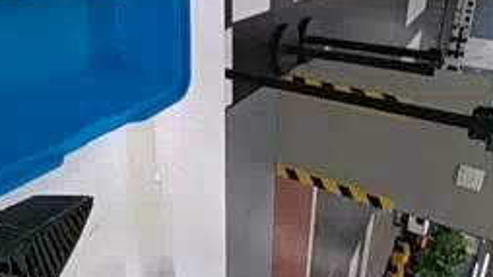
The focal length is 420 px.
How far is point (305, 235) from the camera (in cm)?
384.2
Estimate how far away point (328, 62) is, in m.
2.94
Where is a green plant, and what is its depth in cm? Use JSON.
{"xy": [443, 254], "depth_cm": 998.9}
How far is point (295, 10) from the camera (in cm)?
273.4
